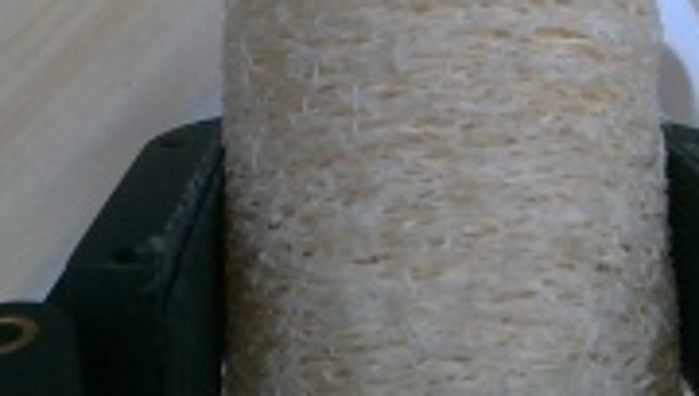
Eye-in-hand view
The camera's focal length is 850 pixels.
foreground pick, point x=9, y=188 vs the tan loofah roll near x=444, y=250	the tan loofah roll near x=444, y=250
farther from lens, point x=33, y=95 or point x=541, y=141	point x=33, y=95
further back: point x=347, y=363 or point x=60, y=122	point x=60, y=122
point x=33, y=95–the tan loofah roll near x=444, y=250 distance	10.3 centimeters
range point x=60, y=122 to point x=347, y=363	9.5 centimeters
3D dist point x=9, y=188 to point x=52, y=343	8.4 centimeters
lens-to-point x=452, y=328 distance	6.5 centimeters
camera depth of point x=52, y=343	6.5 centimeters
